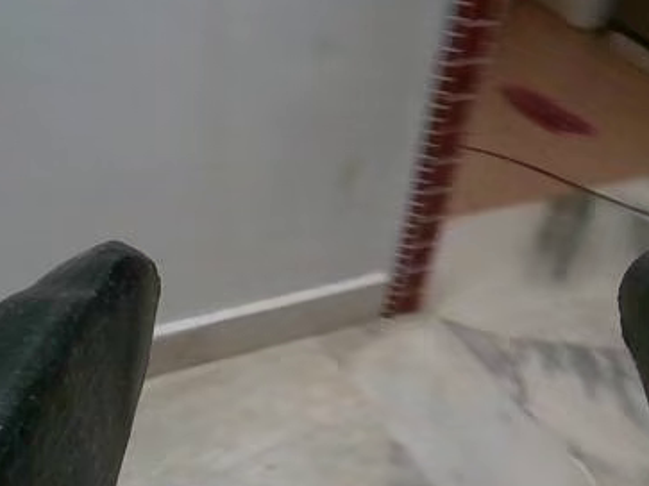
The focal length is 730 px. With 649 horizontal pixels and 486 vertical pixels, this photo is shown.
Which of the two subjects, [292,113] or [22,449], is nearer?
[22,449]

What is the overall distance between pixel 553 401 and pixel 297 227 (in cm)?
45.7

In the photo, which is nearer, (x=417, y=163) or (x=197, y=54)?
(x=197, y=54)

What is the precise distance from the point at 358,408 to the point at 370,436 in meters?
0.049

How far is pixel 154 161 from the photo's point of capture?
82.9 centimetres

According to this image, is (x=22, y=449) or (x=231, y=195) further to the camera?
(x=231, y=195)

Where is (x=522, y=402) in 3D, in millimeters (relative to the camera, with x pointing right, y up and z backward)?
(289, -234, -1046)

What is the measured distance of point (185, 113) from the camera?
0.812 metres

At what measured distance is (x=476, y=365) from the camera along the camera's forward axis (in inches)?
43.13

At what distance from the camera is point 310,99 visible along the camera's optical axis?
34.07 inches

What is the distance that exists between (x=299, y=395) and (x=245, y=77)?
454 millimetres

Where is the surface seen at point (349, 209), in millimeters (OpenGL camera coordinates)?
(34, 45, -997)

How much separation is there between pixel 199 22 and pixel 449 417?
623 millimetres

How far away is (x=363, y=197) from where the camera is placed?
994mm

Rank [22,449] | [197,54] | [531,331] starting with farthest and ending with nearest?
1. [531,331]
2. [197,54]
3. [22,449]

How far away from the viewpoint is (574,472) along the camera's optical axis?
96.3 cm

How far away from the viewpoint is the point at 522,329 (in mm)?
1162

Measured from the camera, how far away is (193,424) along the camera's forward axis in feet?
3.173

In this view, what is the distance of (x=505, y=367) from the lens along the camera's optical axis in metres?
1.098

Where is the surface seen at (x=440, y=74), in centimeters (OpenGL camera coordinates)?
(14.5, 21.1, -90.0)

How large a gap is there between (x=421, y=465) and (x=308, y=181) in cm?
40.2

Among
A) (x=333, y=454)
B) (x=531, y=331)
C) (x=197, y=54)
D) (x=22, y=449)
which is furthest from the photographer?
(x=531, y=331)

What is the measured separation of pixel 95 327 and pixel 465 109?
0.914m
